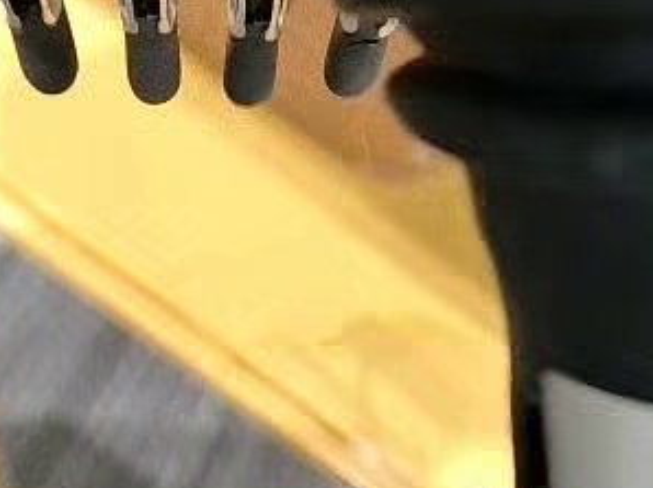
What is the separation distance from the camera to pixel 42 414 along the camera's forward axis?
1.681 feet

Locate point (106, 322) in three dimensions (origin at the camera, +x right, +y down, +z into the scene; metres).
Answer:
(-0.187, 0.067, 0.545)

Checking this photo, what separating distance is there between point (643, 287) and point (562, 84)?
0.70 inches

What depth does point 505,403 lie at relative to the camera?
1.618 ft

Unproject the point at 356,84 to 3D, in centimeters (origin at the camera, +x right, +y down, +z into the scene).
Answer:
(0.7, -4.0, 16.5)

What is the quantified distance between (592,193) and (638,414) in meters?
0.021

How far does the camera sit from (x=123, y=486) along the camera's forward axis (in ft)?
1.733

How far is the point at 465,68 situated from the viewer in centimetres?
6.2

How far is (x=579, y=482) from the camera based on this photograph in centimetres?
7.1

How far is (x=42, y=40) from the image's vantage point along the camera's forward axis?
139mm

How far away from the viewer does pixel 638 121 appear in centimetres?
5.4

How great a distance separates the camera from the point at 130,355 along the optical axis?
1.800 ft

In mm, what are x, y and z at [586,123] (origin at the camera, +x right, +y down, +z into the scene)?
(20, -10, 56)

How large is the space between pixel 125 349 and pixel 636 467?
0.526 metres

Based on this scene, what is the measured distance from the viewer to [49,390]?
51.7 cm
